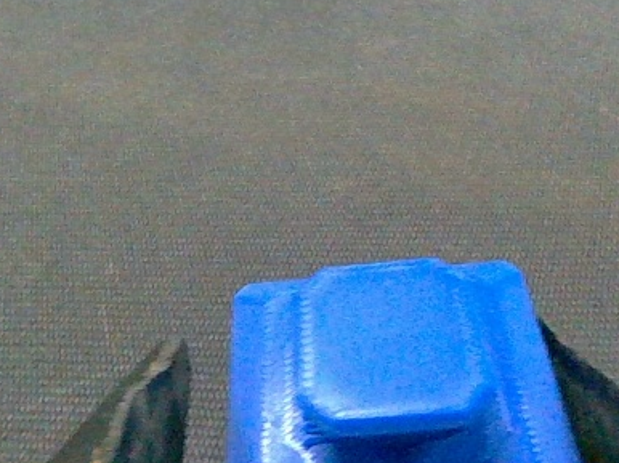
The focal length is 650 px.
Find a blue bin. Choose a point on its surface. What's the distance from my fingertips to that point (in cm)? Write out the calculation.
Where the fingertips would meet: pixel (357, 366), depth ~ 10.0 cm
Blue bin: pixel (404, 454), depth ~ 7.4 cm
Ahead = object depth - fingertip depth = 7.4 - 10.0 = -2.6 cm
Right of the fingertips ~ 0.3 cm
Down from the fingertips ~ 0.4 cm
Total distance = sqrt(ahead**2 + right**2 + down**2) = sqrt((-2.6)**2 + 0.3**2 + 0.4**2) = 2.6 cm
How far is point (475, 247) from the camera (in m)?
0.195
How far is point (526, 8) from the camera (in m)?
0.293
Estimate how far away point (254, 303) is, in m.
0.094
